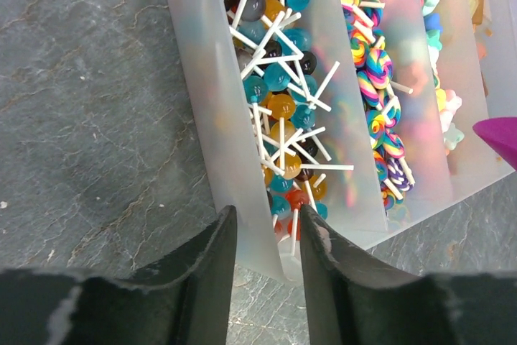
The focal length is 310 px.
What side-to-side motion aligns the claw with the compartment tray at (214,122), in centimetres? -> 2.6 centimetres left.
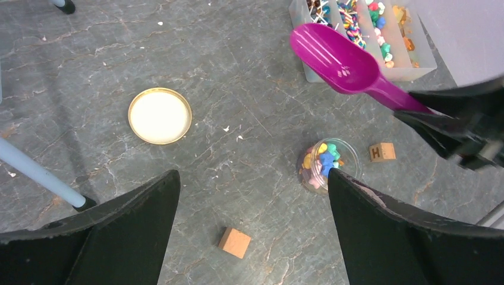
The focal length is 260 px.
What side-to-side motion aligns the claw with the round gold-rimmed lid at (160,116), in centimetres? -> 13.5 centimetres left.
